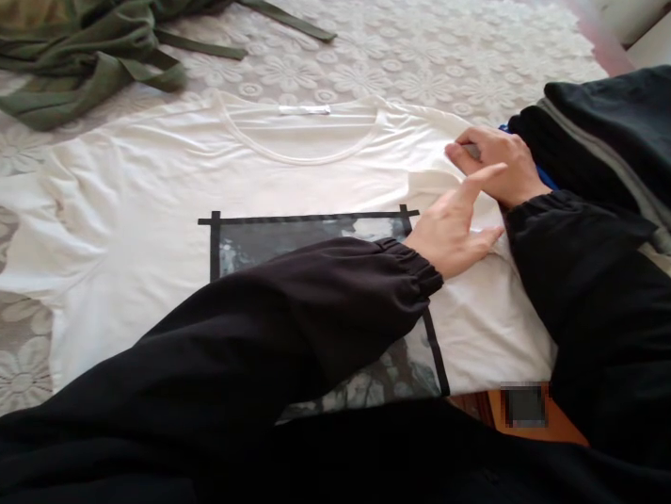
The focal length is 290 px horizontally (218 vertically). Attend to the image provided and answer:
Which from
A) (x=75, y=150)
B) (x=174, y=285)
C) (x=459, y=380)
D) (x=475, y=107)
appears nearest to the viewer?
(x=459, y=380)

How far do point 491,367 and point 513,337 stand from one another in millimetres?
47

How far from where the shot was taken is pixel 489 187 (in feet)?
1.07

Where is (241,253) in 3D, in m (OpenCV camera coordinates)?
(-0.096, 0.003, 0.316)

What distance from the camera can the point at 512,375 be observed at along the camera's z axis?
0.27 m

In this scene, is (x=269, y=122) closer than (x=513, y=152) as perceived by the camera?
No

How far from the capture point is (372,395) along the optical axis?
0.27 meters

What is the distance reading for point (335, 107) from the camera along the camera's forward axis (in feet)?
1.32

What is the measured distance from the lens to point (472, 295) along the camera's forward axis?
30.1 cm

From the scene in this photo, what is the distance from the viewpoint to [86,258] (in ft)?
1.00

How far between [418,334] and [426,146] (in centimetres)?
31.2

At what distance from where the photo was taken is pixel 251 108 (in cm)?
39.3

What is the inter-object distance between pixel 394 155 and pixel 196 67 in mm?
309

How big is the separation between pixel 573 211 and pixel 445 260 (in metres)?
0.15

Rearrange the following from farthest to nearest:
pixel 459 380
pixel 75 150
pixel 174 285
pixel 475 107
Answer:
pixel 475 107 → pixel 75 150 → pixel 174 285 → pixel 459 380

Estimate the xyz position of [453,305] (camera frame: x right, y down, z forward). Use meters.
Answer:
(0.125, 0.075, 0.297)

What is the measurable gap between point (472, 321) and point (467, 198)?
0.543 feet

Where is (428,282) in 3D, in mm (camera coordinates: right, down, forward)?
(79, 34, 238)

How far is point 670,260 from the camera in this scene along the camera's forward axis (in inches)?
13.21

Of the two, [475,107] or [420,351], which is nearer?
[420,351]

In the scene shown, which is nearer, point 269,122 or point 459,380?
point 459,380

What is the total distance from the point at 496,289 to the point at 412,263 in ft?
0.45

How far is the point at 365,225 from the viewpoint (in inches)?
13.20
